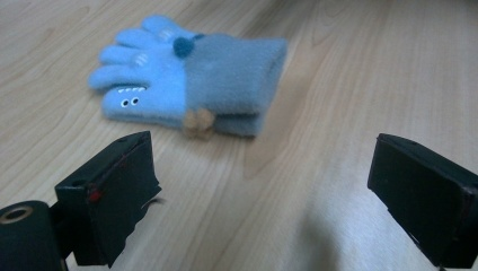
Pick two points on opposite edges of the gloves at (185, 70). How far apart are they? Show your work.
Physical size ≈ 6.3 cm
Edge pixels: (175, 128), (193, 33)
Apparent size = √((193 - 175)² + (128 - 33)²) = 97 px
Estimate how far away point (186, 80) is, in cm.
14.6
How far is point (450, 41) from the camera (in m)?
0.195
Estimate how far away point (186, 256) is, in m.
0.113
